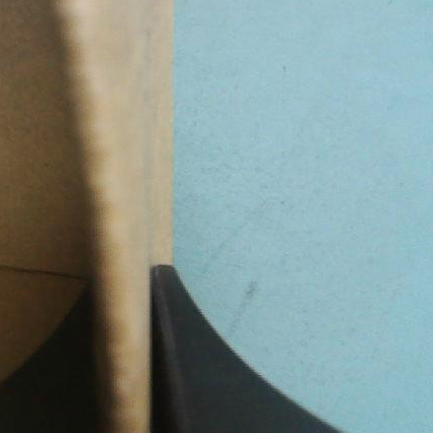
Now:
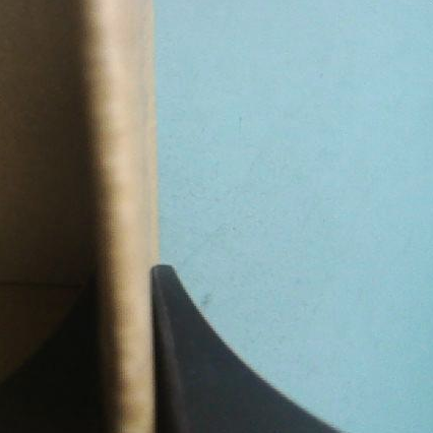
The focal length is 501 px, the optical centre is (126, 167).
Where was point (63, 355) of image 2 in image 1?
on the gripper
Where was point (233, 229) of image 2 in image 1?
[281, 203]
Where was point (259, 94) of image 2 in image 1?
[307, 34]
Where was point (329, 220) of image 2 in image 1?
[409, 183]
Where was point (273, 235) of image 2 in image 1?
[334, 207]
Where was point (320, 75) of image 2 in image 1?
[389, 2]
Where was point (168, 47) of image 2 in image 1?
out of view
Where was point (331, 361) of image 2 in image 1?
[418, 356]
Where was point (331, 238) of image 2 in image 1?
[413, 205]
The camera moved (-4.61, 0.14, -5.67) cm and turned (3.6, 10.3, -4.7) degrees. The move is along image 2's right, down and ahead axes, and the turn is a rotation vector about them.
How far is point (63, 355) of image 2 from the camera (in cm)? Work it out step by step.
Match in image 1: it moves with the camera, so can't triangulate
Depth by eye ~ 8.0 cm
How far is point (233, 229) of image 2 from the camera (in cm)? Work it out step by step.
Match in image 1: (281, 203)
Lens distortion: small
With the camera's turn undone = (281, 203) rotated by (-3.6, -10.3, 4.7) degrees = (183, 242)
Parallax in x = 183 - 233 = -50 px
Pixels from centre = 183 - 126 = 57 px
Depth = (focal length * move right - pixels from centre * move ahead) / parallax = (501 * (-4.61) - 57 * (-5.67)) / (-50) = (-2309.61 - (-323.19)) / (-50) = -1986.42 / (-50) = 39.7 cm
